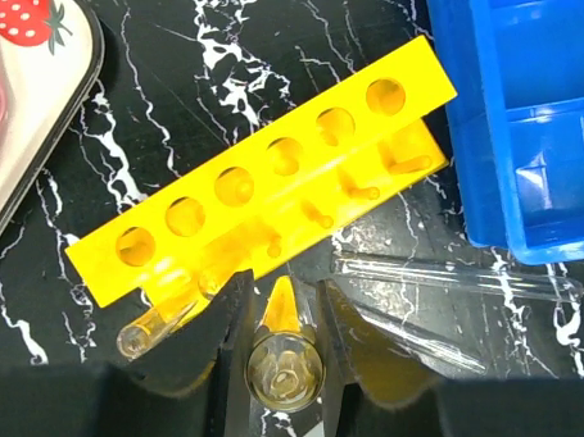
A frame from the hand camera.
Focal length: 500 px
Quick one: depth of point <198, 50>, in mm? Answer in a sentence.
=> Relative to the camera, point <198, 50> sits at a depth of 362 mm.
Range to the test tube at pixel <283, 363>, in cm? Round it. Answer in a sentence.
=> The range from the camera to the test tube at pixel <283, 363> is 11 cm.
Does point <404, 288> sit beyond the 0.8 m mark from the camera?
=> No
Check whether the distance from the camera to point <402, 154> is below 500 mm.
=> Yes
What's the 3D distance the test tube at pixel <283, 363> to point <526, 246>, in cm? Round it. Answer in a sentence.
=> In the real scene, the test tube at pixel <283, 363> and point <526, 246> are separated by 22 cm, point to point.
